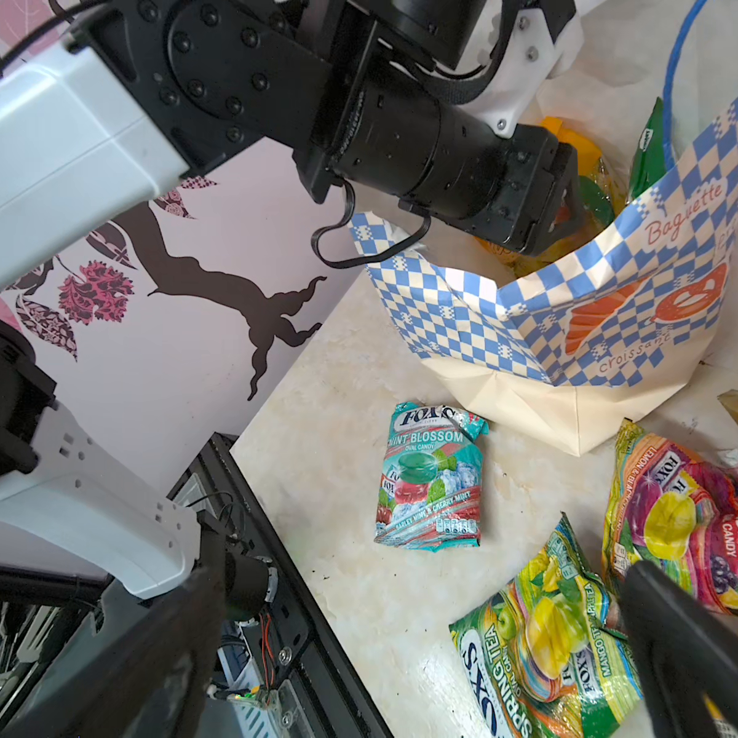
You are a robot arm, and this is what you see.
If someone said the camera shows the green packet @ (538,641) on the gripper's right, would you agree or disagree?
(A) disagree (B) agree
(B) agree
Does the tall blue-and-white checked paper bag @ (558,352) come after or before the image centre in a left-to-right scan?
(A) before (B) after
(B) after
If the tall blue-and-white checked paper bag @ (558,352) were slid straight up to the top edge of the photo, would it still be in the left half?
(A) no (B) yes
(A) no
